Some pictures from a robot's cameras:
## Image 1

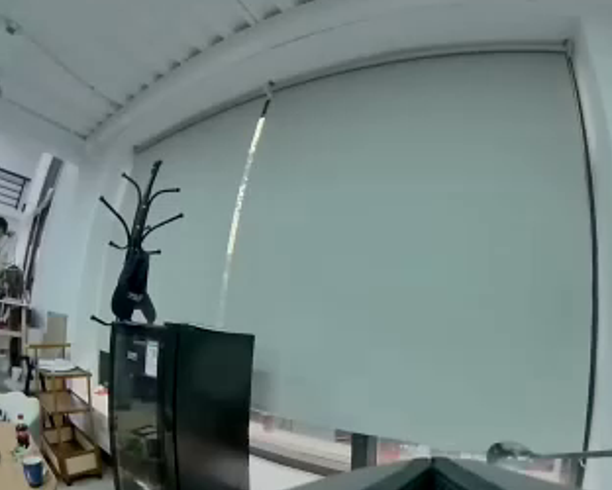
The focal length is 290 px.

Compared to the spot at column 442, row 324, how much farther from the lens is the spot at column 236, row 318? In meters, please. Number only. 0.609
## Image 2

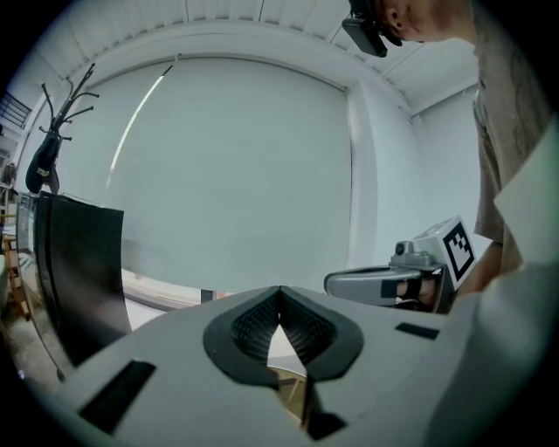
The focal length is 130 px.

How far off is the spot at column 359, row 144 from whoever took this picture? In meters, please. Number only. 0.895
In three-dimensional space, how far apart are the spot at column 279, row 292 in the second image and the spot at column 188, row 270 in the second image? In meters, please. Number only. 0.768
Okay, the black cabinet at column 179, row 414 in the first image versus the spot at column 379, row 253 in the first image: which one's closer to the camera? black cabinet at column 179, row 414 in the first image
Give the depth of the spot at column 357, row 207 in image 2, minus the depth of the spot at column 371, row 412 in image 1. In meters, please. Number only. -0.161
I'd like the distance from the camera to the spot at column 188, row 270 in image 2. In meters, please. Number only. 0.629
